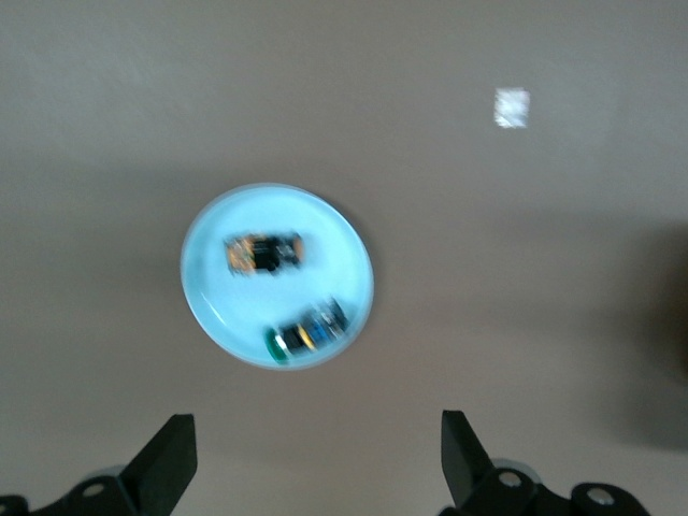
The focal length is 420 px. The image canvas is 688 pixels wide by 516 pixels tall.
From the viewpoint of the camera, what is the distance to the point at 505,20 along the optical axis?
35.0 cm

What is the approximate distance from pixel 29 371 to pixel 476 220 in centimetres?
51.2

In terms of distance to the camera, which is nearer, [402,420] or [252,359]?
[252,359]

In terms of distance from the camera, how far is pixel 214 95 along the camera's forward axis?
0.377m

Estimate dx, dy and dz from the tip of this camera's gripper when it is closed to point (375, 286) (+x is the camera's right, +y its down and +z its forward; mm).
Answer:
(39, -38, 256)

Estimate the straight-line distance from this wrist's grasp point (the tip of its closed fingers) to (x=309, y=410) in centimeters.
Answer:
31.8

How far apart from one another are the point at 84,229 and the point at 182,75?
0.602 feet

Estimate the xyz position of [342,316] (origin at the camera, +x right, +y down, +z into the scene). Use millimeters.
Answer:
(-5, 53, 410)

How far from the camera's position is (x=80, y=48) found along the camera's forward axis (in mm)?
370

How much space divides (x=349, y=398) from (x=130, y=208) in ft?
0.986

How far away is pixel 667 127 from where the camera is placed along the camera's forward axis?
367mm

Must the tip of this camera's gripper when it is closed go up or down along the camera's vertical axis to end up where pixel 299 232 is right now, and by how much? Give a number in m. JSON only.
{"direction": "up", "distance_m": 0.091}

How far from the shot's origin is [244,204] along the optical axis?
400mm

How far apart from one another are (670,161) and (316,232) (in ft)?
1.084

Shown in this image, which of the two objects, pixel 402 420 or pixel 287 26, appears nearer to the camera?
pixel 287 26

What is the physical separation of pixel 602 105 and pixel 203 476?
575 millimetres

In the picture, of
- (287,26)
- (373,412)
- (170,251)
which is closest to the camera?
(287,26)

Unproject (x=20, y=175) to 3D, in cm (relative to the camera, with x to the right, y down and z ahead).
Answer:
(-31.9, -8.5, 40.4)

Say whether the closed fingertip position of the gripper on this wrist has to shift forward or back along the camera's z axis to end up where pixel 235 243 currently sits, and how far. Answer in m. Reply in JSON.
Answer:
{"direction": "forward", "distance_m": 0.223}

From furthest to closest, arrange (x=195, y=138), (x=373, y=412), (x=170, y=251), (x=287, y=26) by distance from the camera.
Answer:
(x=373, y=412)
(x=170, y=251)
(x=195, y=138)
(x=287, y=26)

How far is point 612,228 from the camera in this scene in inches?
15.51

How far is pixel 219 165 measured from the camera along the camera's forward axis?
394 mm

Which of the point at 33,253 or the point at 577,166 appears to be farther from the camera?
the point at 33,253

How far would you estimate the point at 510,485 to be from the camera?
101 mm

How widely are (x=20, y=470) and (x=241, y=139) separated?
0.487 m

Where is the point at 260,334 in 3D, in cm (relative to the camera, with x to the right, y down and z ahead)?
(-9.0, 7.5, 43.2)

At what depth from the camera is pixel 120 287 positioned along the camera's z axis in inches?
17.02
